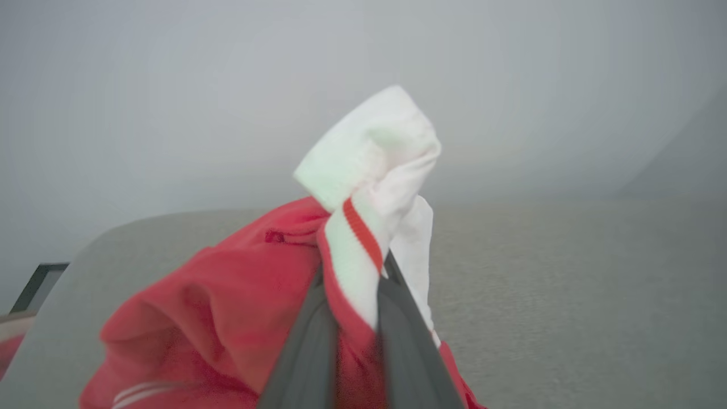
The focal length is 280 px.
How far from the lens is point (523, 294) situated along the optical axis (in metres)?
0.287

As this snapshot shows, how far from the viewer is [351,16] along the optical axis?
1.016 feet

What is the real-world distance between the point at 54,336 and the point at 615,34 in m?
0.738

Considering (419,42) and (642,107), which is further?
(642,107)

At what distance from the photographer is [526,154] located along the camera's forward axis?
1.676ft

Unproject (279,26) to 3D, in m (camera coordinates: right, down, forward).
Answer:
(-0.093, -0.191, 0.311)

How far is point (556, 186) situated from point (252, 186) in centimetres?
60.3

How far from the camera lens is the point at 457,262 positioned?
0.313 metres

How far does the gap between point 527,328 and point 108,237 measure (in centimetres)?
46.9

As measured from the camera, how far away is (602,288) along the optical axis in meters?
0.296

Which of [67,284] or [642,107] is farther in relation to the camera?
[642,107]

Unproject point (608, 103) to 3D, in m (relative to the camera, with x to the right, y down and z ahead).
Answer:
(0.411, -0.157, 0.454)

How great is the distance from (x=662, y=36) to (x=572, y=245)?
1.137 ft

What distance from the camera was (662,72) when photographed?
42.7 cm

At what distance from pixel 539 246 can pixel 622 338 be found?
115 mm

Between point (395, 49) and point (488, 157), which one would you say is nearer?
point (395, 49)

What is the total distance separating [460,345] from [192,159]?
17.16 inches

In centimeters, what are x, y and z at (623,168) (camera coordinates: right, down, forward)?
(54.6, -6.0, 56.8)

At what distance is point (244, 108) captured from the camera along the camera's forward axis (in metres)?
0.380

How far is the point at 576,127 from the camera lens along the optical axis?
48.2 cm

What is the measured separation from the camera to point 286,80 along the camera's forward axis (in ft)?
1.177
